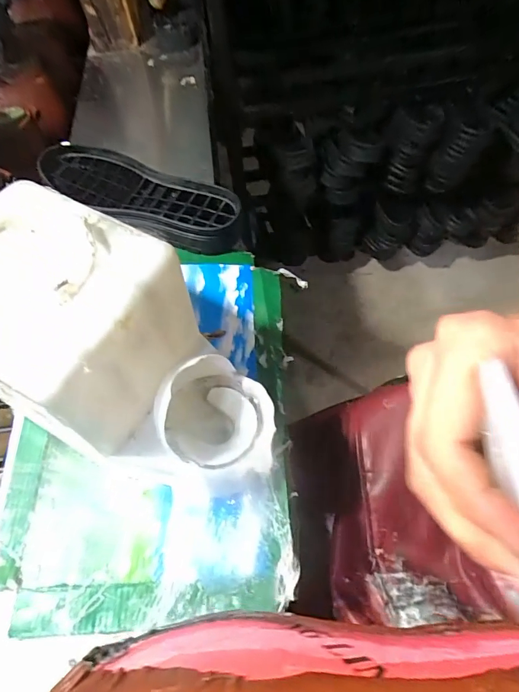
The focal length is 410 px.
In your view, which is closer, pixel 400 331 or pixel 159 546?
pixel 159 546

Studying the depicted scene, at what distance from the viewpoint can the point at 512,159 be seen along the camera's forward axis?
3.306ft

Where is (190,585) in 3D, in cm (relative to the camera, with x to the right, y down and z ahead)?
(-5.4, 18.6, 31.7)

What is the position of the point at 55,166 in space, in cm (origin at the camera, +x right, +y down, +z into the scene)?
(-27.3, -24.0, 54.7)

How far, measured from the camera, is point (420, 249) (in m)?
1.260

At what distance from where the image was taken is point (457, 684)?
0.164 m

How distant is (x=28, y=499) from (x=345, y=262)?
1.293 meters

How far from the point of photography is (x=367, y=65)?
874mm

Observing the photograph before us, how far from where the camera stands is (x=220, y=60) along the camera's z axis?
85.3 centimetres

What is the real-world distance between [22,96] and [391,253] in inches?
40.82

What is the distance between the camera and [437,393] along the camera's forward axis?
0.163 meters

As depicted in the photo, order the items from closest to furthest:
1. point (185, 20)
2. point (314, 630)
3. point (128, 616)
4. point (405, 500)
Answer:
point (314, 630), point (128, 616), point (405, 500), point (185, 20)

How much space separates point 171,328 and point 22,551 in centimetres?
21.5

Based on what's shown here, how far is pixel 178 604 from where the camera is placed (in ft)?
1.020

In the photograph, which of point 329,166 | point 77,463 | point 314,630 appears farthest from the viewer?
point 329,166

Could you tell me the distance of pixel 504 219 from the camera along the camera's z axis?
1151 millimetres

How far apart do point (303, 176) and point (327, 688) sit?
1.018m

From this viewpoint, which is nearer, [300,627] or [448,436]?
[448,436]

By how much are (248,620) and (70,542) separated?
0.612 ft

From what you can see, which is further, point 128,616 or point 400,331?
point 400,331

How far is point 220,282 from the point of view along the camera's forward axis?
1.529 feet

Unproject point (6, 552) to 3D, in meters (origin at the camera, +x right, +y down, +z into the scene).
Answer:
(-0.202, 0.165, 0.326)

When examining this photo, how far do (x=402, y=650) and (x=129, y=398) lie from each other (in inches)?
8.42
